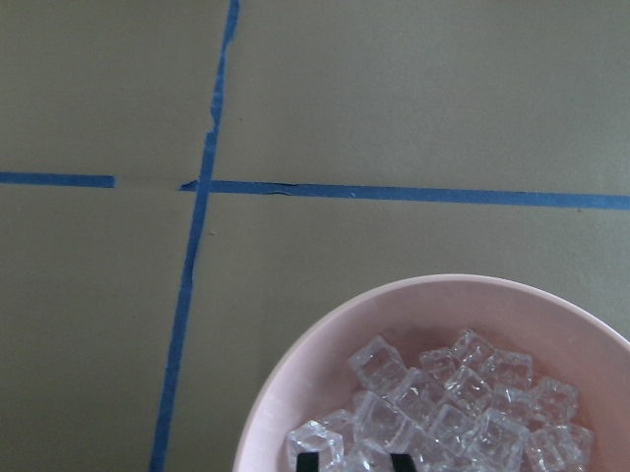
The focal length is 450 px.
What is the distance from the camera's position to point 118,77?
1.268ft

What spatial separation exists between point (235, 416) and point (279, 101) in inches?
9.28

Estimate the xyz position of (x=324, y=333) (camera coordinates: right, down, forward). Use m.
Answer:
(0.004, 0.048, 0.218)

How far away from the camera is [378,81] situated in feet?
1.181

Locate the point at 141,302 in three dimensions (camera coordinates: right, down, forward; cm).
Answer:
(-12.5, 4.9, 32.6)

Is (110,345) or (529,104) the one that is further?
(529,104)

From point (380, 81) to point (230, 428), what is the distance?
27.7 cm

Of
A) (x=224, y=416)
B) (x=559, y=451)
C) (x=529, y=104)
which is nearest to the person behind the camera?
(x=559, y=451)

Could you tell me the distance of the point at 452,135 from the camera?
0.340 m

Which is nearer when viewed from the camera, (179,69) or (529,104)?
(529,104)

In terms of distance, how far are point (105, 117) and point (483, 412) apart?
352mm

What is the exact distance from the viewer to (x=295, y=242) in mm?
328

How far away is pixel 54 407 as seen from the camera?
12.23 inches

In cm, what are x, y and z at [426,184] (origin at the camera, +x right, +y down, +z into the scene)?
(8.0, -3.7, 33.1)

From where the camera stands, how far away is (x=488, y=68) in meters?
0.353

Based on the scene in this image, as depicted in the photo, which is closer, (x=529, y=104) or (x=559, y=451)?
(x=559, y=451)

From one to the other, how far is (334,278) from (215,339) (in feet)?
0.302

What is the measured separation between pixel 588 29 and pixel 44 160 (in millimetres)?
445

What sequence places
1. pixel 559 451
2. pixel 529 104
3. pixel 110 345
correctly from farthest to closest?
1. pixel 529 104
2. pixel 110 345
3. pixel 559 451

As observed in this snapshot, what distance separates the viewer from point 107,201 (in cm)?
35.3

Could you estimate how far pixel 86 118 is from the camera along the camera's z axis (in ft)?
1.238

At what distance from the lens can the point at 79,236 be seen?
34.7cm

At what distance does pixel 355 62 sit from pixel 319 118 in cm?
5.8
